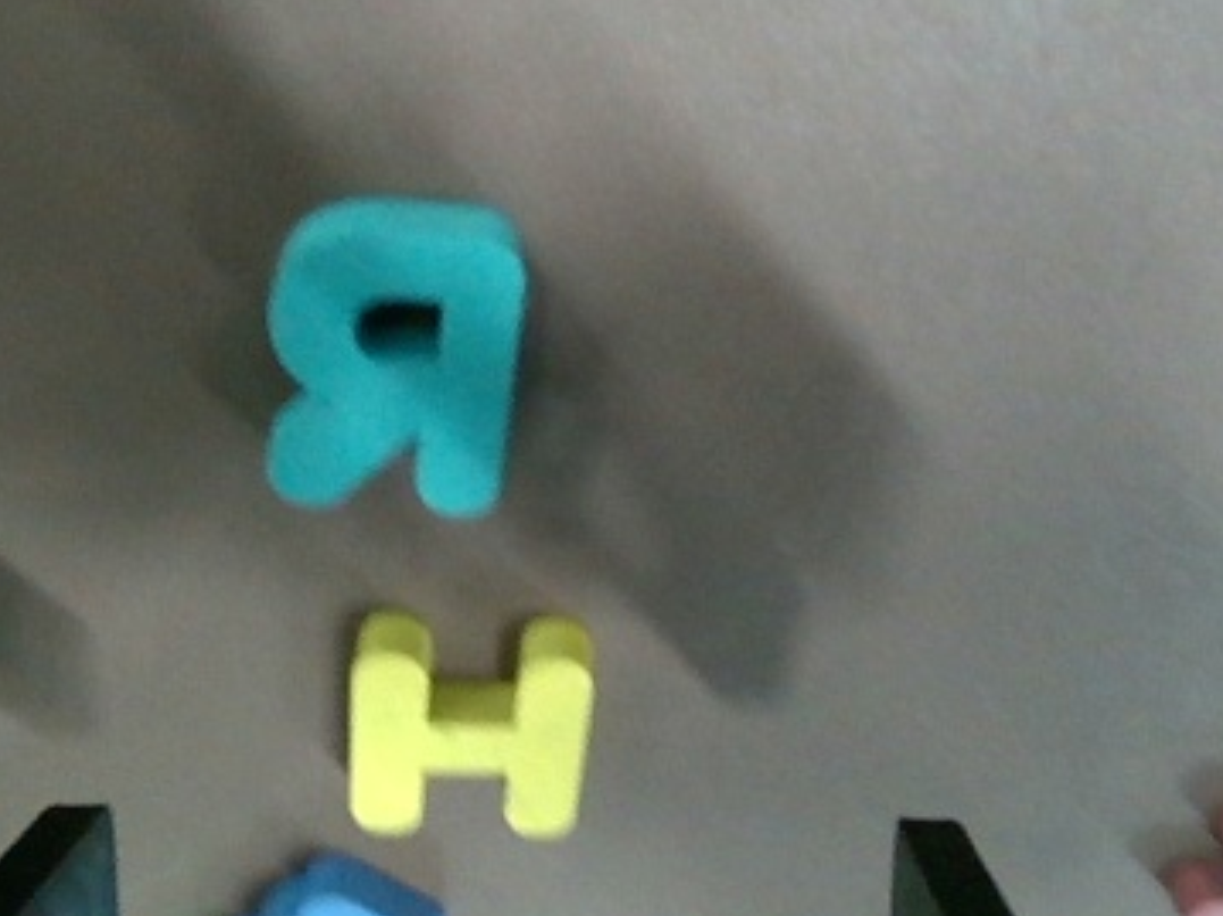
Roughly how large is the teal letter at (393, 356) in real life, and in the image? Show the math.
Physical span ≈ 2.9 cm
Endpoints: (386, 463), (404, 202)
Span in pixels = √((404 − 386)² + (463 − 202)²) = 262 px
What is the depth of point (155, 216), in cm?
13.5
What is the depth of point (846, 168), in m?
0.14
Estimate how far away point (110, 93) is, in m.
0.13
